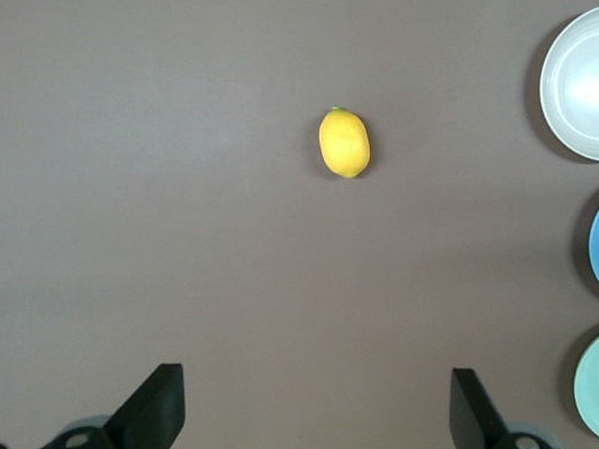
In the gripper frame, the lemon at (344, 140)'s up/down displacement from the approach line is 12.3 centimeters up.
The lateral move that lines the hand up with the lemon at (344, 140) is 0.7 centimeters right.
